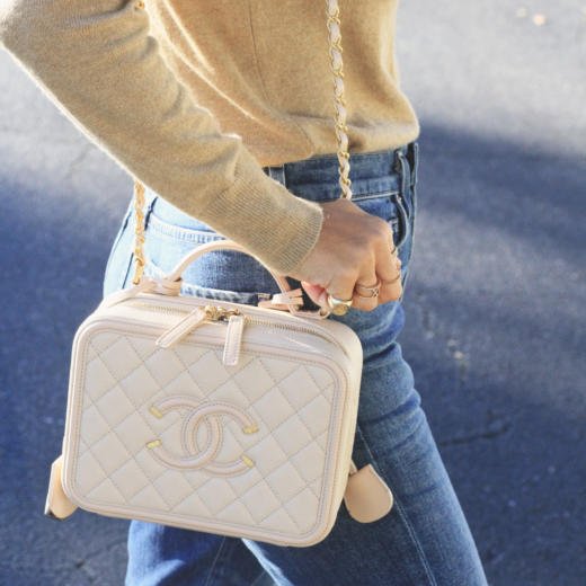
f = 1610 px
Q1. What's the depth of the gold zipper in this frame in meters? Leave out the unit.
A1. 1.24

Q2. dist the sweater cuff at pixel (x=265, y=218) to the jeans belt loop at pixel (x=414, y=160) in meters? Leave out the unit.
A2. 0.22

Q3. What's the range from the camera to the sweater cuff in meters? Leave out the unit.
A3. 1.18

Q4. What is the distance between the camera and the jeans belt loop at pixel (x=414, y=160) in meters? Leave out the unit.
A4. 1.36

Q5. please estimate depth for pixel (x=162, y=263)
Use meters. Leave out the unit.
A5. 1.31

